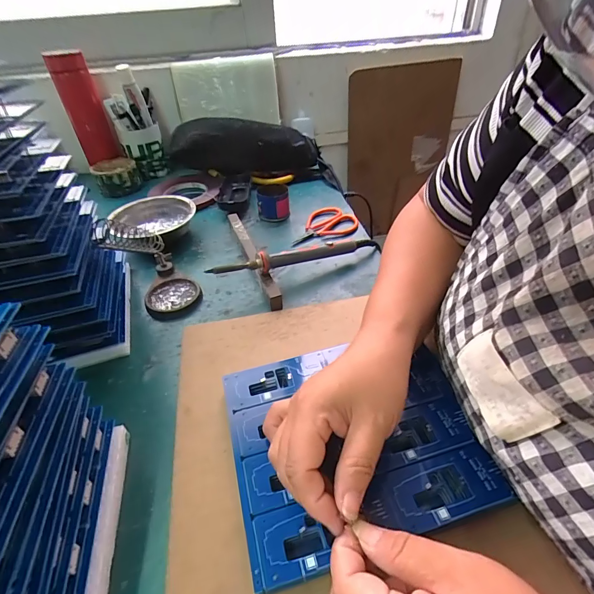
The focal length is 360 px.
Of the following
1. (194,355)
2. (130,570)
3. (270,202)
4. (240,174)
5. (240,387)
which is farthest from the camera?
(240,174)

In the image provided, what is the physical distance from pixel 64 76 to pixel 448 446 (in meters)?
0.744

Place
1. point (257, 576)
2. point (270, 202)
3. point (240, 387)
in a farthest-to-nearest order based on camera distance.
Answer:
point (270, 202), point (240, 387), point (257, 576)

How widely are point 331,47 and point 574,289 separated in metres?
0.665

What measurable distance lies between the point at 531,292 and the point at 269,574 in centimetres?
22.1

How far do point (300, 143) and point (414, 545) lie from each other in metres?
0.642

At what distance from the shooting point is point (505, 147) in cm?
22.4

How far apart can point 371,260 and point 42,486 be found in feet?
1.363

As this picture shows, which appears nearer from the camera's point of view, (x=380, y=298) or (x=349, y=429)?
(x=349, y=429)

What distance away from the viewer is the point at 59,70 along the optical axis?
0.572 metres

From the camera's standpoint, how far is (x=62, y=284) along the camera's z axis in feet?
1.057

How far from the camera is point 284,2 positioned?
0.645 m

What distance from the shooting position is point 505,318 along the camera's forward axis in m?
0.200

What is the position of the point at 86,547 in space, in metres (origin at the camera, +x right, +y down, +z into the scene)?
(-0.139, 0.165, 0.236)

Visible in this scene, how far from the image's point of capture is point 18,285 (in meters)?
0.313

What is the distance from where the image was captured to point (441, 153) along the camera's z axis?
0.826 metres

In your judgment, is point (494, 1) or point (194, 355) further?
point (494, 1)

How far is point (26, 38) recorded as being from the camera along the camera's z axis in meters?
0.616

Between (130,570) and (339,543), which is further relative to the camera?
(130,570)

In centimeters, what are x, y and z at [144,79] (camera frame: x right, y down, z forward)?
(-26.2, -37.4, 61.3)

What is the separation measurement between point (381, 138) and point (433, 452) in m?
0.703

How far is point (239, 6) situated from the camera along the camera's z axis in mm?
591

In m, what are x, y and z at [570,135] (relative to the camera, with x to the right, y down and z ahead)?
(0.146, -0.086, 0.191)
